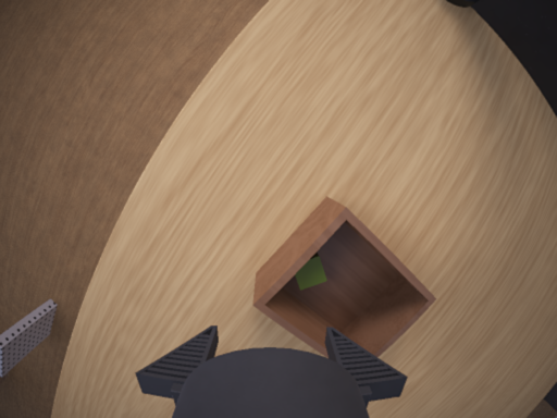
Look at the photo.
- proximity winner the cube seen at (311, 273) vs the spot at pixel (545, 96): the cube seen at (311, 273)
- proximity winner the spot at pixel (498, 268) vs the spot at pixel (443, 85): the spot at pixel (443, 85)
- proximity winner the bin seen at (349, 289) vs the spot at pixel (51, 348): the bin seen at (349, 289)
- the spot at pixel (425, 1) depth estimate: 0.22 metres
- the spot at pixel (226, 124) camera range: 0.24 metres
- the spot at pixel (525, 29) distance from lens: 0.27 metres
